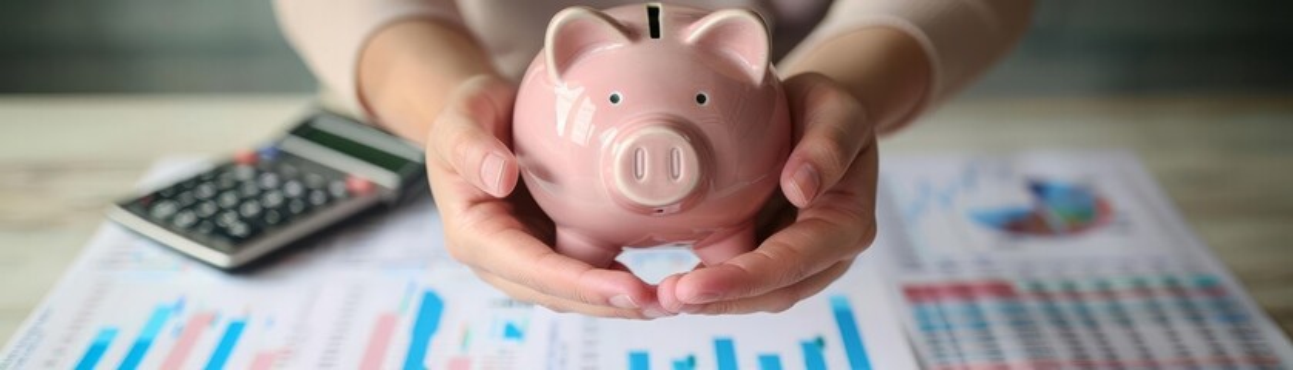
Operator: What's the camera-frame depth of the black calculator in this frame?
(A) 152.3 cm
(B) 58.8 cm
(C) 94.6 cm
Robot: (C)
